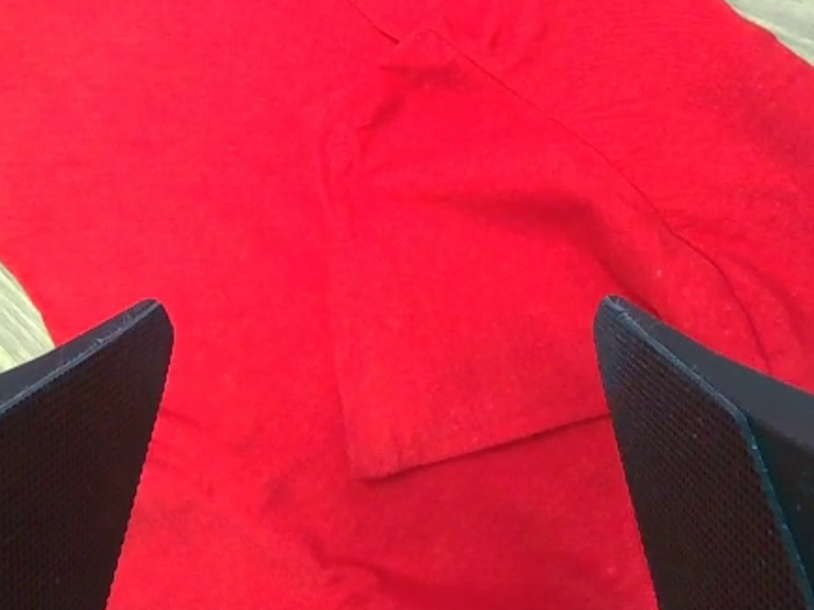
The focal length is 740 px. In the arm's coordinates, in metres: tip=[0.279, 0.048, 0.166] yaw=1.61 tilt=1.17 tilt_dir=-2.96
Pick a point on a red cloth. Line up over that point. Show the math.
Red cloth: at (283, 55)
Spot straight below the gripper: (519, 367)
Gap right in the picture: about -0.108 m
Gap up in the picture: about 0.155 m
Picture right, in the arm's axes = (cos(yaw), sin(yaw)) = (cos(1.61), sin(1.61)) = (-0.039, 0.999)
Picture up, in the arm's axes = (-sin(yaw), cos(yaw)) = (-0.999, -0.039)
Move = gap right * picture right + gap up * picture up = -0.108 * (-0.039, 0.999) + 0.155 * (-0.999, -0.039) = (-0.151, -0.114) m
Target = tip + move = (0.279, 0.048) + (-0.151, -0.114) = (0.128, -0.066) m
Length of the move = sqrt((-0.151)^2 + (-0.114)^2) = 0.189 m
Lined up before the move (within 0.02 m)? 0.189 >= 0.02, so no
